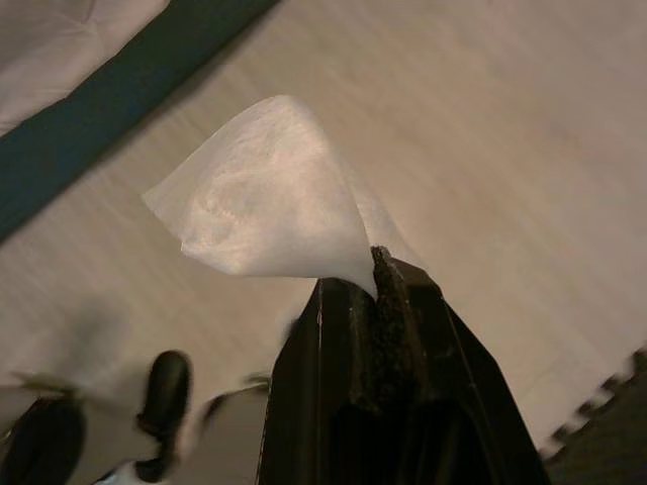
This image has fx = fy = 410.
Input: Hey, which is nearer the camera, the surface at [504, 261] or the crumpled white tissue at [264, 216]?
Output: The crumpled white tissue at [264, 216].
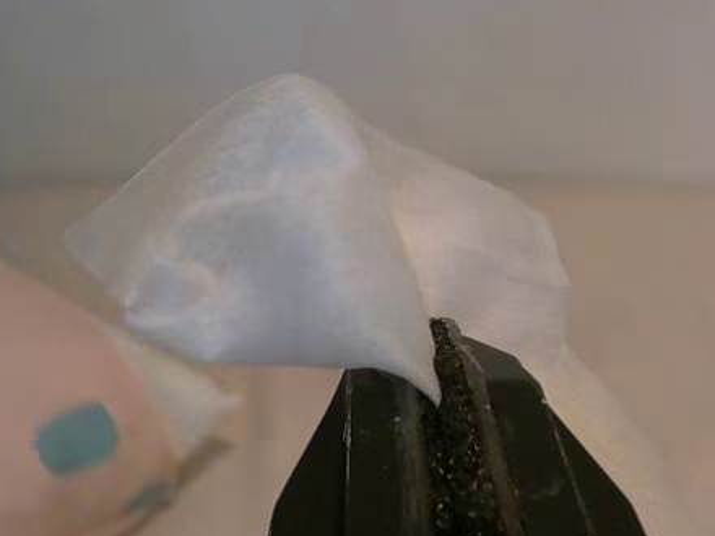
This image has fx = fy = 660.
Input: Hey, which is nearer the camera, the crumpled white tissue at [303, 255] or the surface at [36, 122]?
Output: The crumpled white tissue at [303, 255].
